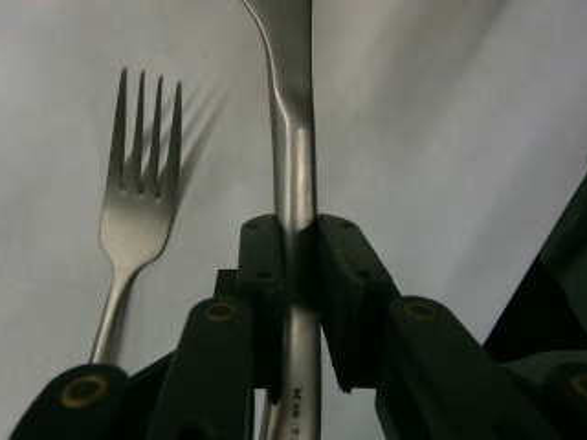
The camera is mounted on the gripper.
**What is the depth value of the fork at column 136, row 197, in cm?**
Roughly 13.2 centimetres from the viewpoint.

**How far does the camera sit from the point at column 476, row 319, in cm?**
Approximately 15.3 centimetres.

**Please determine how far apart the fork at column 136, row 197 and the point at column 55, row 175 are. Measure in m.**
Approximately 0.028 metres.

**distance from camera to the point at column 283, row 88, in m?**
Estimated at 0.087 metres.

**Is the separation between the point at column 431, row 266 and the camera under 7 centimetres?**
No

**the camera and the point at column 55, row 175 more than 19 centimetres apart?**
No

